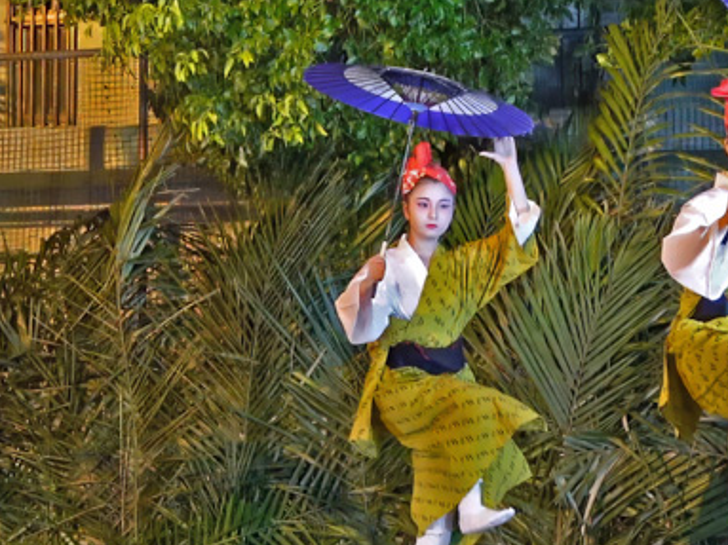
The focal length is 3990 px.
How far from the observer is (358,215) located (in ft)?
60.8

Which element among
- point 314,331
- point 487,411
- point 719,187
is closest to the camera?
point 719,187

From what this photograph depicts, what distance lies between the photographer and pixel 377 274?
14.2 m

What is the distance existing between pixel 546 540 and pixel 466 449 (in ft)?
6.66

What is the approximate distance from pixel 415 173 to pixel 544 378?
1.96m

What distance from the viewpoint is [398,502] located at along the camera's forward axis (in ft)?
55.9

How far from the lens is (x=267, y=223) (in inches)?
705

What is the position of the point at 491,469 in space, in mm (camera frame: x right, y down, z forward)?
(457, 710, 14371)

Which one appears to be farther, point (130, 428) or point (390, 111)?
point (130, 428)

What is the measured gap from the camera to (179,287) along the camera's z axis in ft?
59.5

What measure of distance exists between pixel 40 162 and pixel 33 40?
121 centimetres

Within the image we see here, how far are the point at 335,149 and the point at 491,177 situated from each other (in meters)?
1.83

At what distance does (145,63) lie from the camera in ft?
82.0

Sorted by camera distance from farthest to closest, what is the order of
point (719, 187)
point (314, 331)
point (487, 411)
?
point (314, 331) > point (487, 411) > point (719, 187)

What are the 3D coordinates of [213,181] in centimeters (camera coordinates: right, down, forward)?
(-89, -54, 2363)

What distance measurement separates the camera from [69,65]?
26.4 meters

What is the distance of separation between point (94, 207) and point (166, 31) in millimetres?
6386

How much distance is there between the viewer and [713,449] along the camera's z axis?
15858 millimetres

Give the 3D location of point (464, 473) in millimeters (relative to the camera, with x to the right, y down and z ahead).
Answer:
(358, 716, 14212)

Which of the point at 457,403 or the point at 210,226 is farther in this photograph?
the point at 210,226

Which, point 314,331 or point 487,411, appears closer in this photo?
point 487,411

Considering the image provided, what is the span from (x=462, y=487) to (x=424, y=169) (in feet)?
4.03

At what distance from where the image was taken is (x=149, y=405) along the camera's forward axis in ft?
58.1
